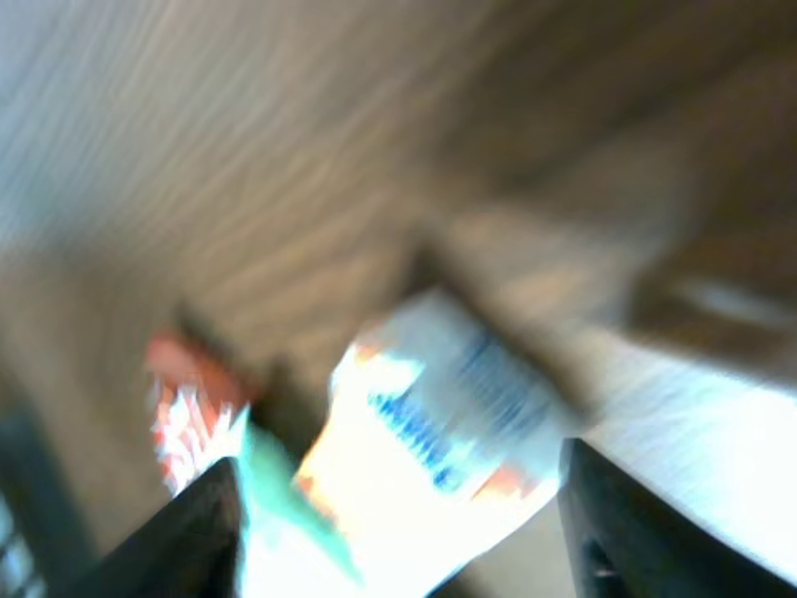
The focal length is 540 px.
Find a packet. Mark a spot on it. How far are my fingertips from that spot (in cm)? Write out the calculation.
Where the fingertips would meet: at (387, 494), depth ≈ 9.5 cm
Packet: at (429, 472), depth ≈ 11.2 cm
Forward = object depth - fingertip depth = 11.2 - 9.5 = 1.7 cm
Right of the fingertips ≈ 0.9 cm
Down from the fingertips ≈ 0.2 cm
Distance = √(forward² + right² + down²) = √(1.7² + 0.9² + 0.2²) = 1.9 cm
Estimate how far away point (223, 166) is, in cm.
18.2
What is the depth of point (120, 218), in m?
0.24
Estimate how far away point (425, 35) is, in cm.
12.1
